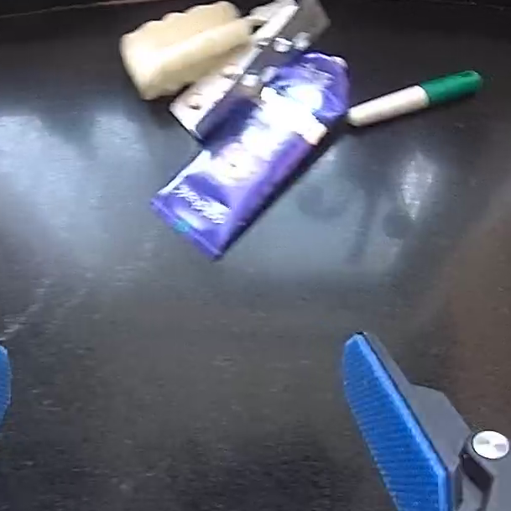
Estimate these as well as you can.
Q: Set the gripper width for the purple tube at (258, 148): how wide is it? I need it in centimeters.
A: 4.9 cm
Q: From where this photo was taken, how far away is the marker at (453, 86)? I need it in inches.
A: 11.3 in
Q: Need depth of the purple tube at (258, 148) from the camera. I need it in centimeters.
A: 28.7 cm
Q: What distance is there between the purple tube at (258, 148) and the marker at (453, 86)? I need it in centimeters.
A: 13.6 cm
